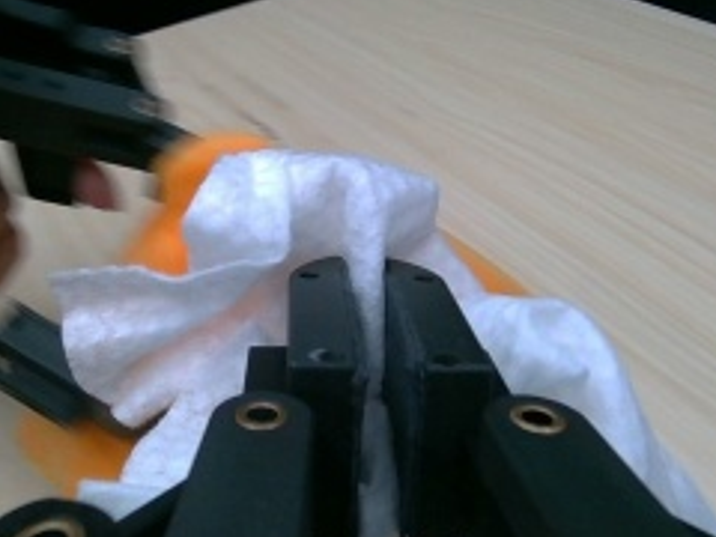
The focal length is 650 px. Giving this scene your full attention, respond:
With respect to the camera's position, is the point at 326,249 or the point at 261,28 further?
the point at 261,28

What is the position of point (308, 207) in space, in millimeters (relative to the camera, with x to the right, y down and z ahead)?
(-9, -11, 113)

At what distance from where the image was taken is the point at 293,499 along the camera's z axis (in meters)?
0.057

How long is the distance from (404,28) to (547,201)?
228mm

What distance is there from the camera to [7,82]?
0.485ft

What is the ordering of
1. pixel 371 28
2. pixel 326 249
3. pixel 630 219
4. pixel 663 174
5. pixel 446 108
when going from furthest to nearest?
pixel 371 28
pixel 446 108
pixel 663 174
pixel 630 219
pixel 326 249

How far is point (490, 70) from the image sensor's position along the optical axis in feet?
1.447

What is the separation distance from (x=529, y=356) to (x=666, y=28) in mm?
474

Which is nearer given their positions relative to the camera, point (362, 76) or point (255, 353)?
point (255, 353)

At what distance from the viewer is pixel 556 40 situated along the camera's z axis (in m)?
0.476

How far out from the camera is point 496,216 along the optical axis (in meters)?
0.326

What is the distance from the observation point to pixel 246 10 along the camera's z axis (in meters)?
0.529

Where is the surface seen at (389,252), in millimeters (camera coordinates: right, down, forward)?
(5, -3, 122)

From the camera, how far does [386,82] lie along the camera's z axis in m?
0.431

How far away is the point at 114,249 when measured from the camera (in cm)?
30.5

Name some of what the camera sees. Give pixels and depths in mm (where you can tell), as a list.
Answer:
- wipe (320, 210): 114 mm
- orange plush (204, 156)

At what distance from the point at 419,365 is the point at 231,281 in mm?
41
